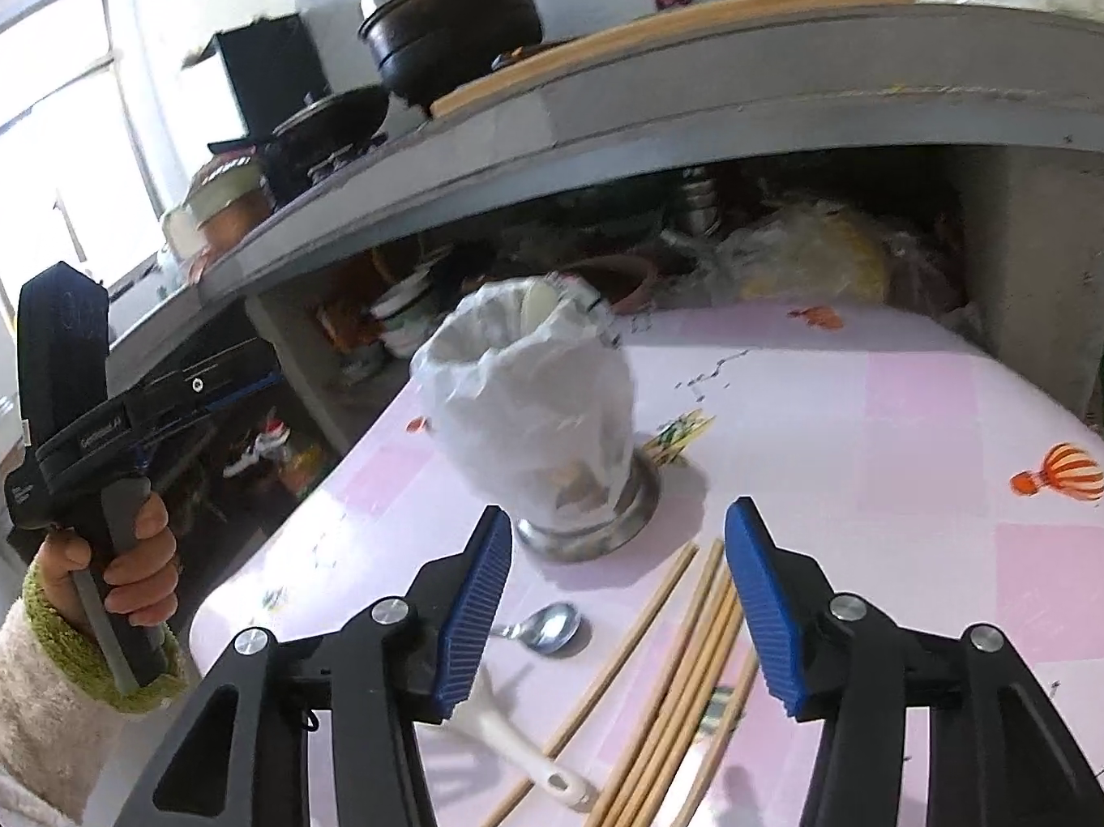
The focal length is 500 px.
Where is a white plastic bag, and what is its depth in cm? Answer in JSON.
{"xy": [523, 378], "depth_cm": 25.1}
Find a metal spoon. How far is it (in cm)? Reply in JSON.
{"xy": [549, 627], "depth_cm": 29.0}
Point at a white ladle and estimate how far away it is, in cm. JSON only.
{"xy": [478, 718], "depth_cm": 25.0}
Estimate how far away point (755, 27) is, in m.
0.27
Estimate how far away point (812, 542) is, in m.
0.29
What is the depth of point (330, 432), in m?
1.19
